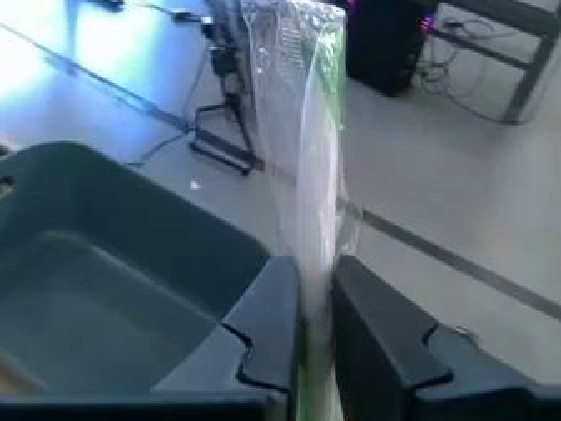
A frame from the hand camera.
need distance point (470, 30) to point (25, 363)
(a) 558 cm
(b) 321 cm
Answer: b
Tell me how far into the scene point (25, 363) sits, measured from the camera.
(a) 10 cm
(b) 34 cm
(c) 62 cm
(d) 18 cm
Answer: b
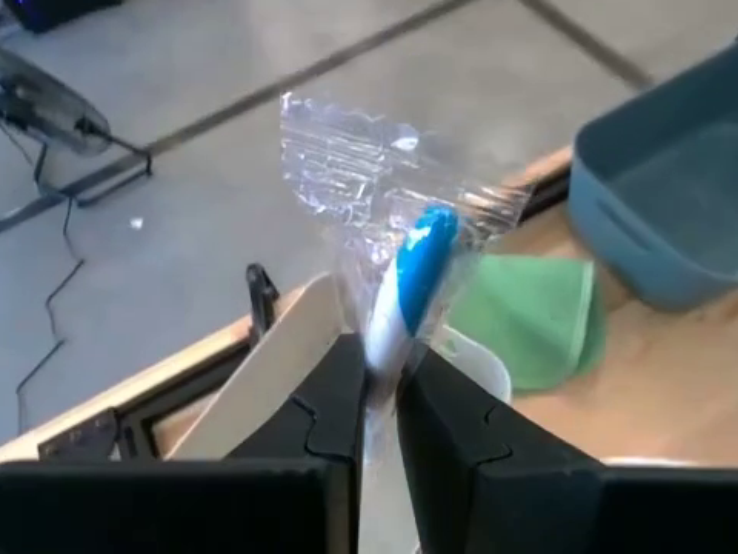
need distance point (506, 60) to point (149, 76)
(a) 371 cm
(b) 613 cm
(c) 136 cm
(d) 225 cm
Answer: c
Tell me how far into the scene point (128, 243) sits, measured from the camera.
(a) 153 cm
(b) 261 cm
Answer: a
